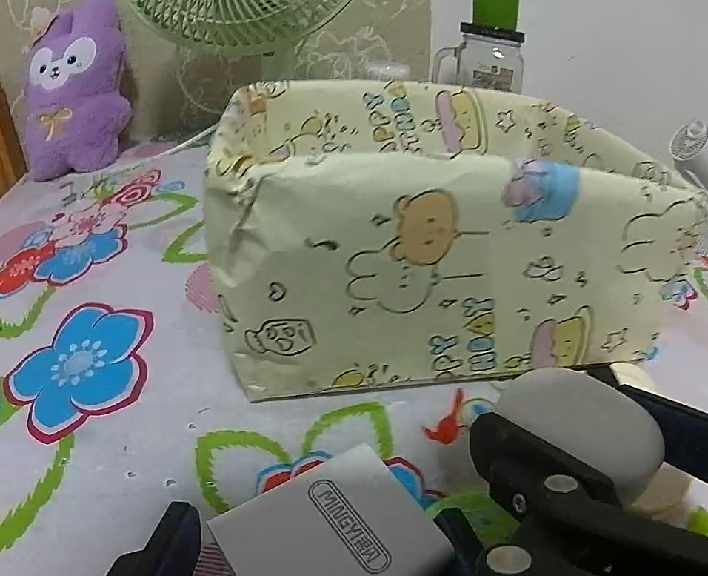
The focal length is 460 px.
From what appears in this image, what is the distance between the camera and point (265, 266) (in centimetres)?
13.1

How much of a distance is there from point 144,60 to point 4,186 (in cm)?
24.6

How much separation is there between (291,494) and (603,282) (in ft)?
0.45

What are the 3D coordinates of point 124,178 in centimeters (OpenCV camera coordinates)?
(-22.1, -12.0, 40.6)

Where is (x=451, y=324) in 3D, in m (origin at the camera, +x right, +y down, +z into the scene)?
(0.035, 0.012, 0.161)

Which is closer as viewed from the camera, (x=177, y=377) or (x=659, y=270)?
(x=659, y=270)

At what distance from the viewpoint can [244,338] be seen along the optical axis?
0.15 m

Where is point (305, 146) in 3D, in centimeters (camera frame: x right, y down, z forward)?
(-2.7, -8.5, 26.0)

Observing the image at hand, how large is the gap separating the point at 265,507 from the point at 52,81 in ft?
1.70

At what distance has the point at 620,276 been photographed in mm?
158

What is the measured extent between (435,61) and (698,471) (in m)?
0.60

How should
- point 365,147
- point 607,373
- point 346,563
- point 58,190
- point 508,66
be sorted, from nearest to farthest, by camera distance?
1. point 346,563
2. point 607,373
3. point 365,147
4. point 58,190
5. point 508,66

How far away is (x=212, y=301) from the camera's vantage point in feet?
0.77

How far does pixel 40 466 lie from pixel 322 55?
0.56m

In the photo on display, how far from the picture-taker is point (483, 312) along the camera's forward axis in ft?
0.52

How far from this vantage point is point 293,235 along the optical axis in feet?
0.41

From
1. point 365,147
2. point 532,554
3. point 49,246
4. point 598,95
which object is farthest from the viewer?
point 598,95

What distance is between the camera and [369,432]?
0.17 m

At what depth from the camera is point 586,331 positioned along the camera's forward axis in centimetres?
17.5

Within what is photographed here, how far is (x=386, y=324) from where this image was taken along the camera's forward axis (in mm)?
155

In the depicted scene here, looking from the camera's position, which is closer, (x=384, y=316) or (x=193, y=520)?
(x=193, y=520)

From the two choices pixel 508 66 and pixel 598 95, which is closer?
pixel 508 66

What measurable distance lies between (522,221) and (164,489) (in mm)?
154
